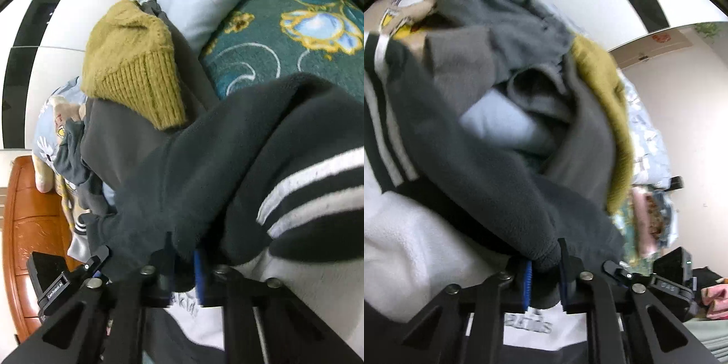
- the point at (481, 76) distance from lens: 12.5 centimeters.
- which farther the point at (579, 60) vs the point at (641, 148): The point at (641, 148).
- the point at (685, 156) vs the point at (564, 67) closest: The point at (564, 67).
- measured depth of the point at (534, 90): 18.7 centimeters.
